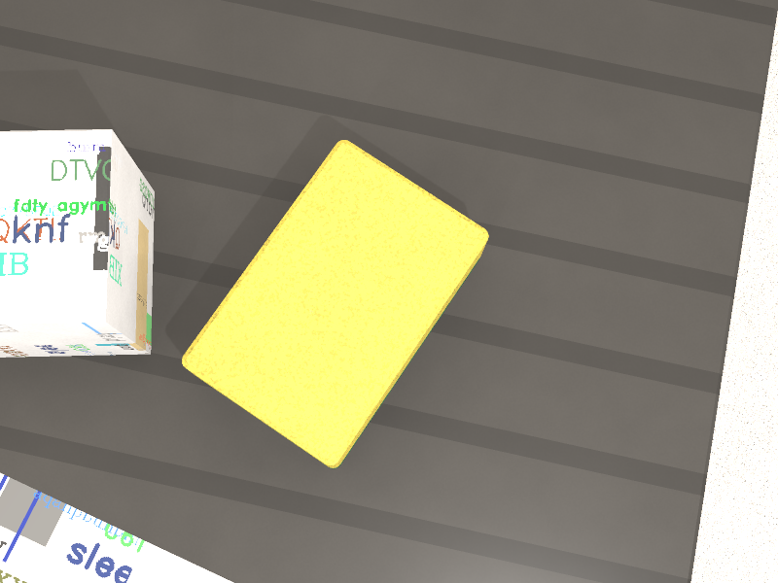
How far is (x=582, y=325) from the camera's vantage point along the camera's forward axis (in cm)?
41.8

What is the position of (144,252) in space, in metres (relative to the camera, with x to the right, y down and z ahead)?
(-0.095, -0.015, 0.404)

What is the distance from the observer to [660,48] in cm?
44.4

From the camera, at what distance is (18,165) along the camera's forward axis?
352mm

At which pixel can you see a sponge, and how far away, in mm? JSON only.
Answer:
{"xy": [336, 303], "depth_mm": 383}

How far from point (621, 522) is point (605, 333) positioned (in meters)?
0.074

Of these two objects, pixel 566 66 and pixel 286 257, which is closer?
pixel 286 257

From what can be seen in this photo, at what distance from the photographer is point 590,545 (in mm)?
400

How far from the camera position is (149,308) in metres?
0.411

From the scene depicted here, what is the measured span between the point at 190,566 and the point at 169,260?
120mm

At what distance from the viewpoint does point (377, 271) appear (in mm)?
386

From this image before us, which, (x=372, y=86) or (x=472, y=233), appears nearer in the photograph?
(x=472, y=233)

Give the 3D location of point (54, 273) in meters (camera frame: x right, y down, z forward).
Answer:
(-0.110, -0.006, 0.345)

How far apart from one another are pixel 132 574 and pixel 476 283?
0.174 m

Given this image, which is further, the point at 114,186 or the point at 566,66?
the point at 566,66

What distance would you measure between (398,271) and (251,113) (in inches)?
4.04

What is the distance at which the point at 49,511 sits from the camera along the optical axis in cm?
40.0

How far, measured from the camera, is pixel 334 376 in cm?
37.8
